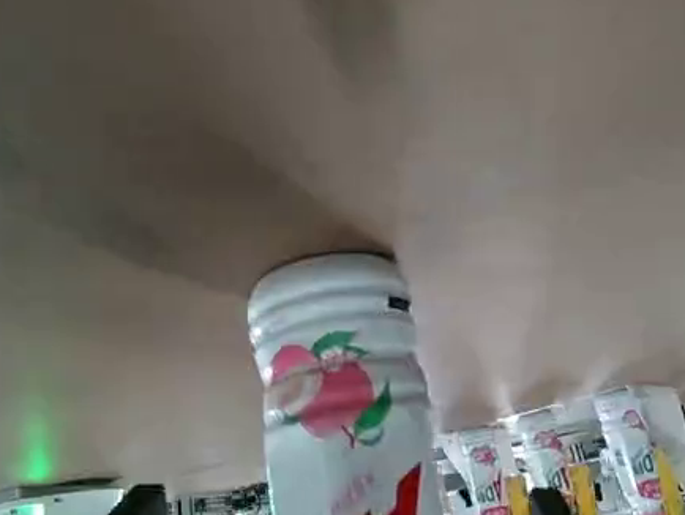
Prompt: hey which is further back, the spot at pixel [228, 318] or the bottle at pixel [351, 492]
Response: spot at pixel [228, 318]

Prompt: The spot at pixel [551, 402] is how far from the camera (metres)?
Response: 0.866

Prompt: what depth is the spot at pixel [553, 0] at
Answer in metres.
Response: 0.123

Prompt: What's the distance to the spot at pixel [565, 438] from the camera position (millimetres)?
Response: 947

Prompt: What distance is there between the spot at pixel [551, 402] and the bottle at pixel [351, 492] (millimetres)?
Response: 750

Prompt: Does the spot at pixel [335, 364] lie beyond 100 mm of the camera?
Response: Yes.

